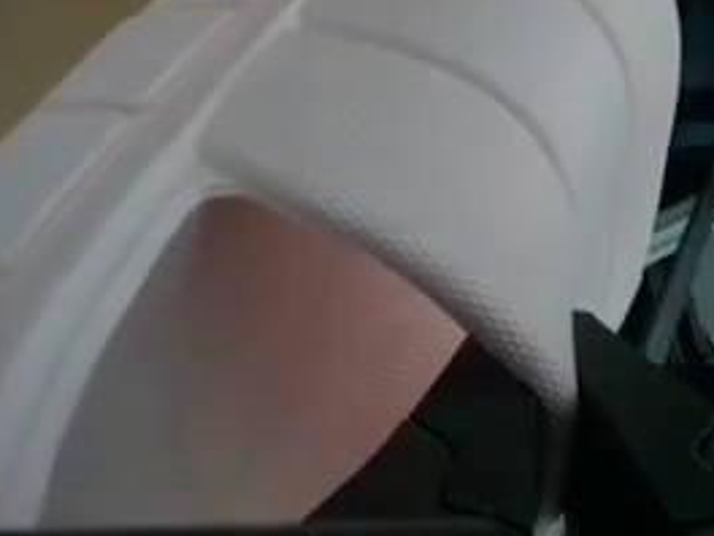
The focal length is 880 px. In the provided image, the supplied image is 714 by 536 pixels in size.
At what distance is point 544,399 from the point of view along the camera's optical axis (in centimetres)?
8.3

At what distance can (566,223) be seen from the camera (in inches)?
3.79

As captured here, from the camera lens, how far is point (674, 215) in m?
0.534

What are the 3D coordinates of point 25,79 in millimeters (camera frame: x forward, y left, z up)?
(276, 100, 58)

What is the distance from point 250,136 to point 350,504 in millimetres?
44

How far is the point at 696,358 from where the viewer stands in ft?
2.233

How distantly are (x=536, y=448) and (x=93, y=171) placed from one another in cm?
5.2

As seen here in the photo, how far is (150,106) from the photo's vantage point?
0.097 meters

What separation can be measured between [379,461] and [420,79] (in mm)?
47

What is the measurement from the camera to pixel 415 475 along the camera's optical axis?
6.6 cm

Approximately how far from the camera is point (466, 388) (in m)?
0.082

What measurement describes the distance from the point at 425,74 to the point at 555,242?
24 mm

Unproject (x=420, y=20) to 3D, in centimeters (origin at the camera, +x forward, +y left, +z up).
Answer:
(10.4, -0.8, 3.0)

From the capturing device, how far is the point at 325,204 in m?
0.086

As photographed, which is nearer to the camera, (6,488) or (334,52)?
(6,488)

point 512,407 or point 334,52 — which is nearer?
point 512,407

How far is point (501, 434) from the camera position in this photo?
7.2 centimetres

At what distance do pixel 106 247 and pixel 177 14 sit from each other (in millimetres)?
35

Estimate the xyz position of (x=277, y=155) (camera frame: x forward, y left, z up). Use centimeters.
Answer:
(9.0, 0.8, 1.2)
